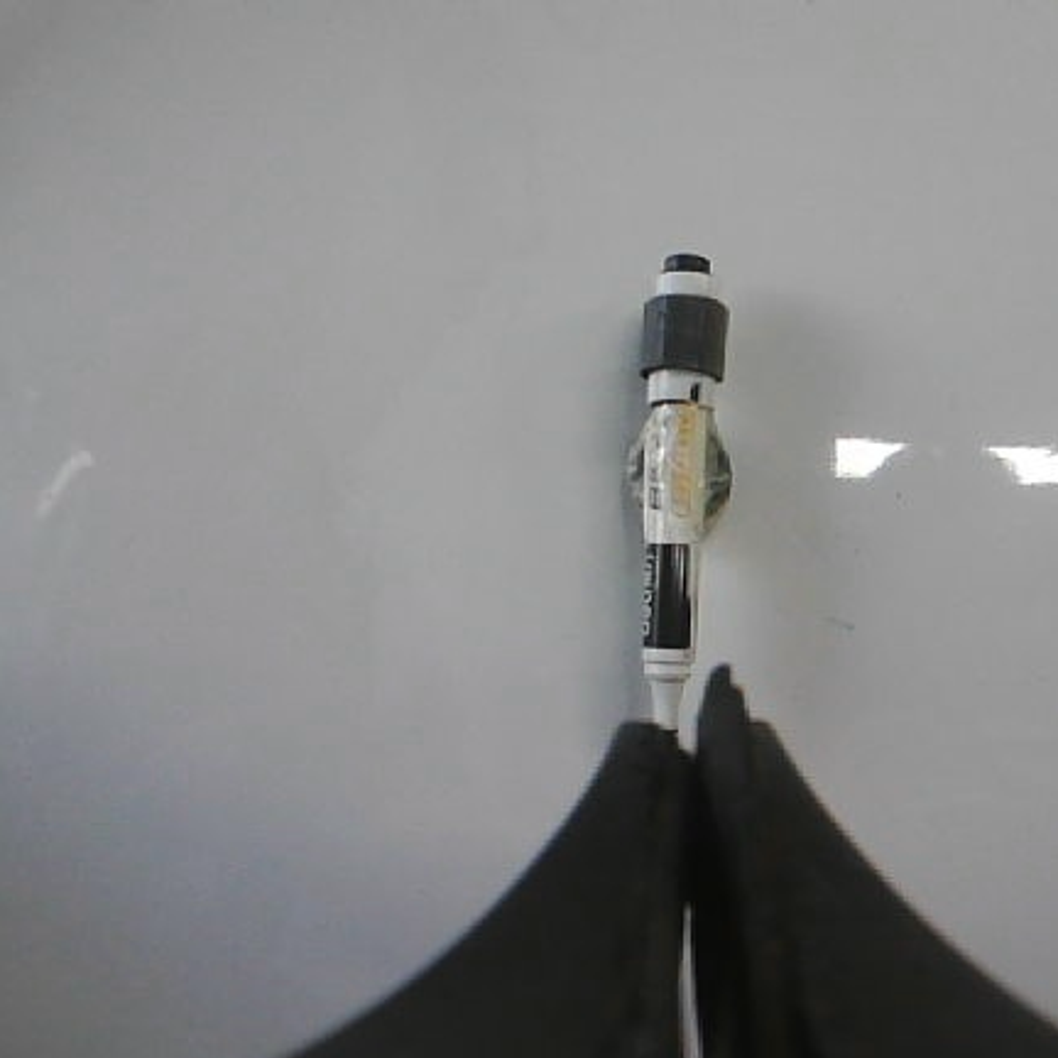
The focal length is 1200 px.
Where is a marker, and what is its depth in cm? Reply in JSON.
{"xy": [679, 466], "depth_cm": 32.8}
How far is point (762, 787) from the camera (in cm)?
10.6
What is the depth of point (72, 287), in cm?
35.8
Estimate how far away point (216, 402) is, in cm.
35.6
